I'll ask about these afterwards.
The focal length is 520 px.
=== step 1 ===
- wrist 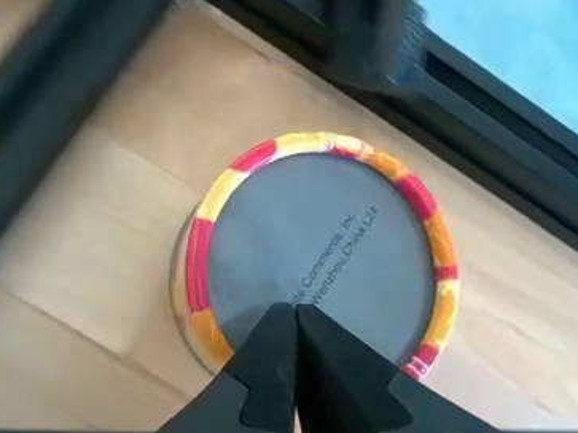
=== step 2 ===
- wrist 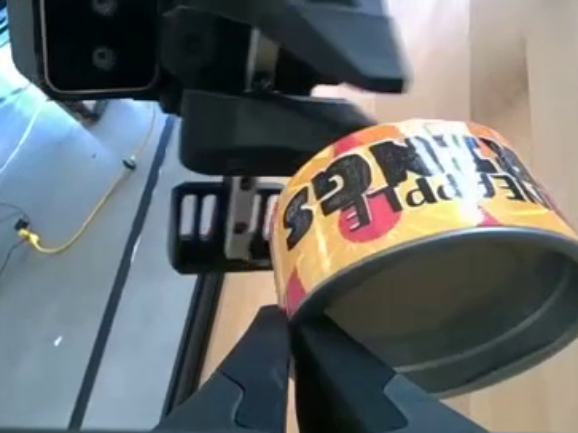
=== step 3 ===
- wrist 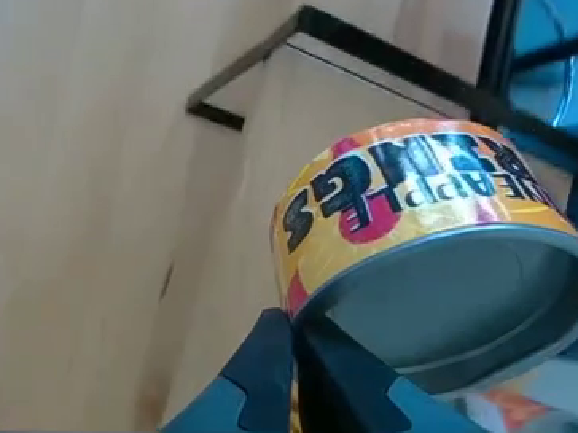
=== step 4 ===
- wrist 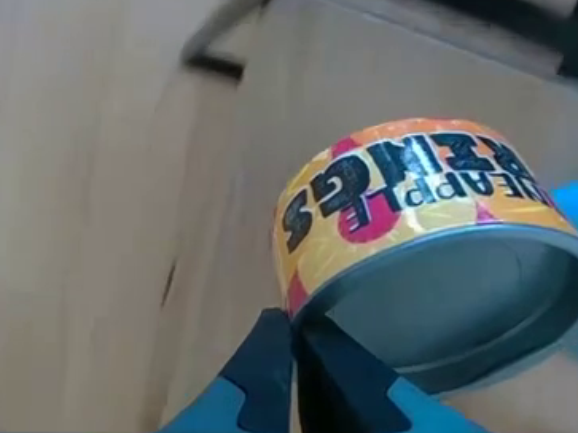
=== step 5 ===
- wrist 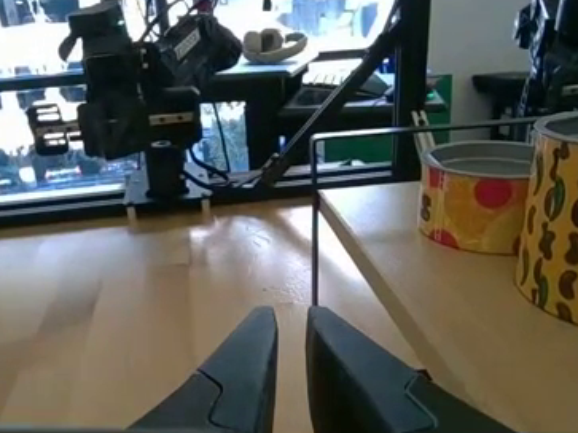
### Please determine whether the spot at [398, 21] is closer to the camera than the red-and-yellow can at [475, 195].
no

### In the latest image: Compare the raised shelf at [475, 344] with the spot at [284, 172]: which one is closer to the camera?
The closer one is the raised shelf at [475, 344].

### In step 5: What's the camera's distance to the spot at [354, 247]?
245 millimetres, roughly.

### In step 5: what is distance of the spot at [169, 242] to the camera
626 millimetres or so.

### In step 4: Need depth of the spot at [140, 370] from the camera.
Looks like 296 millimetres.

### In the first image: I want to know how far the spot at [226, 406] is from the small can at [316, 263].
Roughly 68 millimetres.

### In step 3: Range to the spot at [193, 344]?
The depth is 223 millimetres.

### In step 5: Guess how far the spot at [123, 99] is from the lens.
551 millimetres or so.

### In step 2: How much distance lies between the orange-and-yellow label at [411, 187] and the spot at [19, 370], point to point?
The distance is about 2374 millimetres.

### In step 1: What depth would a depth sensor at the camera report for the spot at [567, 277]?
It's 158 millimetres away.

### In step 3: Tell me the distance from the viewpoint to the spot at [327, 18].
Roughly 209 millimetres from the viewpoint.

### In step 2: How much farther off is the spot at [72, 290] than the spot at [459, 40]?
Something like 1621 millimetres.

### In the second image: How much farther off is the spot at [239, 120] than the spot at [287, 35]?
The spot at [239, 120] is farther by 31 millimetres.

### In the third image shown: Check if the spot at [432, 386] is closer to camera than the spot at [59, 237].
yes

